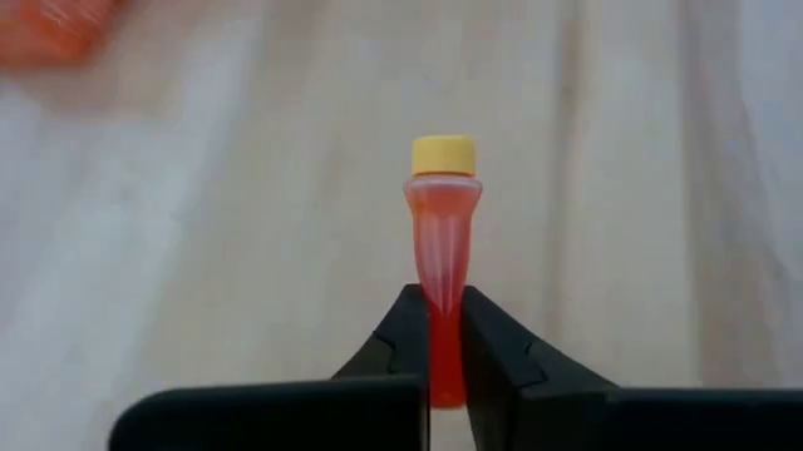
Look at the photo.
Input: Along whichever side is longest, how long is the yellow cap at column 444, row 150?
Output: It's about 1.5cm long.
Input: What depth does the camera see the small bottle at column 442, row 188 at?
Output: The small bottle at column 442, row 188 sits about 9.9cm away.
